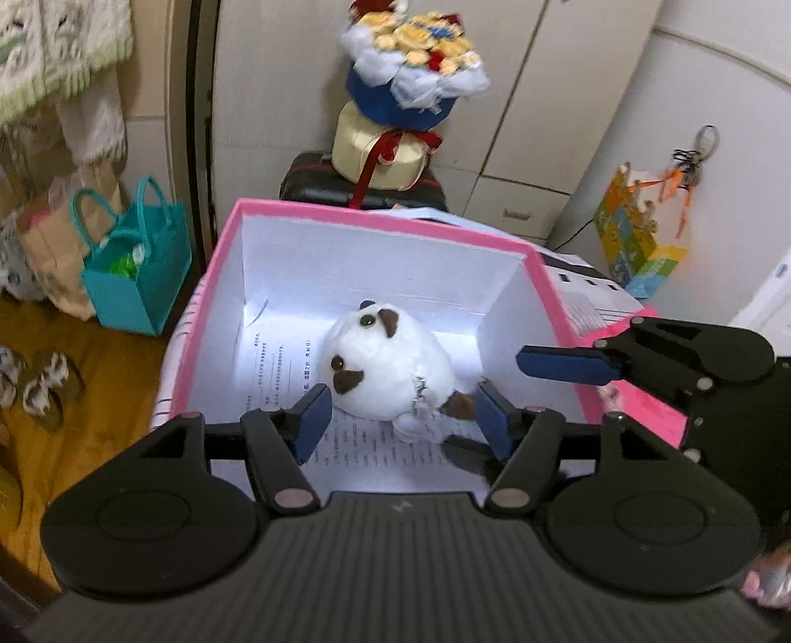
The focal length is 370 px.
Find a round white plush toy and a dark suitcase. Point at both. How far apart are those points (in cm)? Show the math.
Round white plush toy: pixel (391, 366), depth ≈ 20.5 cm
Dark suitcase: pixel (317, 183), depth ≈ 70.8 cm
Difference across the image ≈ 32.4 cm
Depth difference = 70.8 − 20.5 = 50.3 cm
Total distance = √(difference across the image² + depth difference²) = √(32.4² + 50.3²) = 59.8 cm
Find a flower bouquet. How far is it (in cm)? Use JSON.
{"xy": [411, 60], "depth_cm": 47.3}
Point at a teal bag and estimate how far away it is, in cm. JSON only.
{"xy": [139, 267], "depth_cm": 63.3}
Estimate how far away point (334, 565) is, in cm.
4.1
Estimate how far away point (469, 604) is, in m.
0.035
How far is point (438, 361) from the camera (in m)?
0.221
